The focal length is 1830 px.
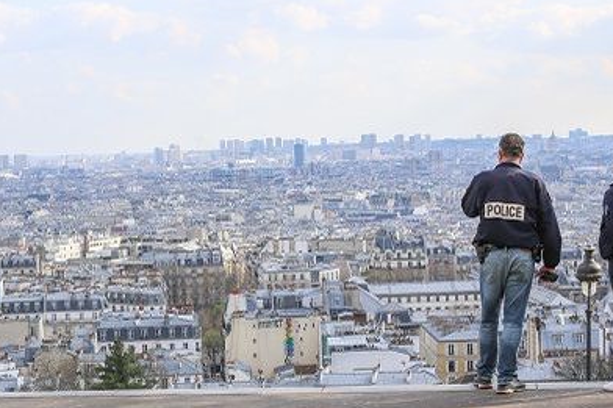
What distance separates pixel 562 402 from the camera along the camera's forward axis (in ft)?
41.3

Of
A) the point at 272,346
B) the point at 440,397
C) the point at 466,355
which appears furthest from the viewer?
the point at 272,346

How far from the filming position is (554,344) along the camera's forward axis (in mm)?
59034

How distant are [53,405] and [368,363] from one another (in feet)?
145

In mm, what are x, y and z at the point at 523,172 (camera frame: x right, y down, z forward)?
(1579, -229, 13326)

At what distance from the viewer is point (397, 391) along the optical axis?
1339cm

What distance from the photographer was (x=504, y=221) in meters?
13.4

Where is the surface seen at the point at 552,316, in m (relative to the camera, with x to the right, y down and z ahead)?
(9.34, 4.27, 69.16)

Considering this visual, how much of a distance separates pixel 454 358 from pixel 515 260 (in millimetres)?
48954

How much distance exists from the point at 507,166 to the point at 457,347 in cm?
5038

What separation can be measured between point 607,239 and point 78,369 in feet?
168

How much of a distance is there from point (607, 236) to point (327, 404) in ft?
8.02

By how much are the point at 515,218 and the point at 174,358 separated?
58.8 m

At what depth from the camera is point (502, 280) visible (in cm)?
1352

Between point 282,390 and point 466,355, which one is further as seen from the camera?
point 466,355

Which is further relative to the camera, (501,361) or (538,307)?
(538,307)

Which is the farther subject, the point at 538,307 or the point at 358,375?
the point at 538,307

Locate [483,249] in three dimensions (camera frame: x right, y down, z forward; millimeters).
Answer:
(1314, 336, 13532)

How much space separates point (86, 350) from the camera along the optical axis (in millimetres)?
76382

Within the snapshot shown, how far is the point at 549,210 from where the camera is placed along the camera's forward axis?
527 inches

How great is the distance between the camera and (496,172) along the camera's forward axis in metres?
13.4

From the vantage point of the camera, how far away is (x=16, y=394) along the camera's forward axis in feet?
45.6

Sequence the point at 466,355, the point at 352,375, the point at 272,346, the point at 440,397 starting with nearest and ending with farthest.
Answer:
1. the point at 440,397
2. the point at 352,375
3. the point at 466,355
4. the point at 272,346
